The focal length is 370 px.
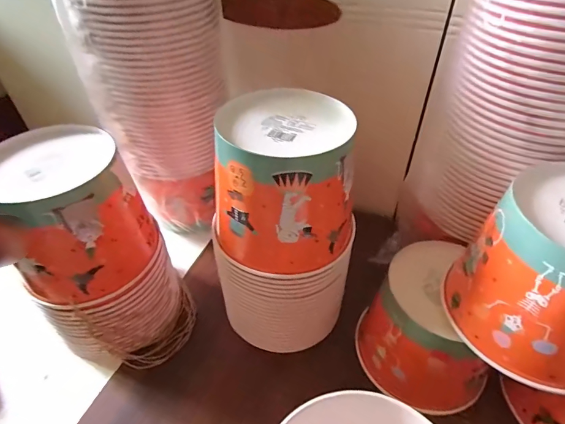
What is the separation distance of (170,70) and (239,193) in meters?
0.197

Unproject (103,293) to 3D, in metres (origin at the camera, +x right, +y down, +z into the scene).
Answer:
(-0.193, 0.088, 0.397)

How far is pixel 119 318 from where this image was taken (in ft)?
1.419

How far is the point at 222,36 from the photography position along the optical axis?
51.8cm

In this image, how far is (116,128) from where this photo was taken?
500mm

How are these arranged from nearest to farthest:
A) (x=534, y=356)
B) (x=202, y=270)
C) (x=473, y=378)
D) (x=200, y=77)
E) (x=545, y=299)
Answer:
(x=545, y=299)
(x=534, y=356)
(x=473, y=378)
(x=200, y=77)
(x=202, y=270)

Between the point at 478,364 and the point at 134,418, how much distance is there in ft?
1.256

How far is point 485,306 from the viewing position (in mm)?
320

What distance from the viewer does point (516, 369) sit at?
12.53 inches

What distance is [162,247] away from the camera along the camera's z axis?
463 millimetres

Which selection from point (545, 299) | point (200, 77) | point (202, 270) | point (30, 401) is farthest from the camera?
point (30, 401)

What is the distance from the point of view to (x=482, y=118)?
364mm

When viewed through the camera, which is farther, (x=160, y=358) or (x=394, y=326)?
(x=160, y=358)

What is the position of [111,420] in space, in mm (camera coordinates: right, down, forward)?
(-192, 234, 413)

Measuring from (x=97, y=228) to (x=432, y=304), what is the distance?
349mm

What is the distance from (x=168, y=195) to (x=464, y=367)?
441 millimetres

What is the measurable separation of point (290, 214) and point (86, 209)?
0.624ft

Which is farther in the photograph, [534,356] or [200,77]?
[200,77]

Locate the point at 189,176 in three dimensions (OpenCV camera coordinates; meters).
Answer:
(-0.139, -0.054, 0.552)

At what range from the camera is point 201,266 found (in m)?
0.603

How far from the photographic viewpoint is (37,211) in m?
0.315

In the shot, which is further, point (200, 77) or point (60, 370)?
point (60, 370)

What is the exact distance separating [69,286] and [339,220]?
0.282 m
